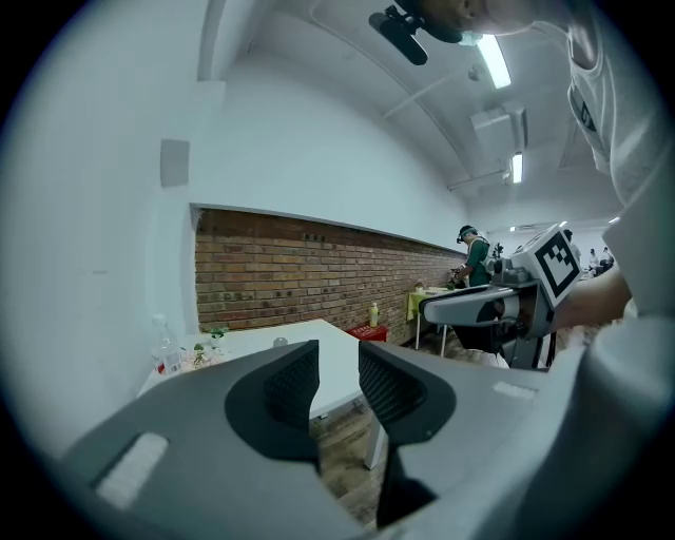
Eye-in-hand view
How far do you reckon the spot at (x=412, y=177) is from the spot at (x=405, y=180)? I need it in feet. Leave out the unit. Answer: 0.8
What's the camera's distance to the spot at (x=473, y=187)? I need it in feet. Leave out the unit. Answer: 9.8
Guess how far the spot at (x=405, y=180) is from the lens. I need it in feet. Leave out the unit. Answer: 5.5
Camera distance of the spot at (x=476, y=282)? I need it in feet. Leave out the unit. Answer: 4.4
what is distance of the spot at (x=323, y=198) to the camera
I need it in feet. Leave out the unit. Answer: 3.4
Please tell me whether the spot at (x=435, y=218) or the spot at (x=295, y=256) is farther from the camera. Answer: spot at (x=435, y=218)
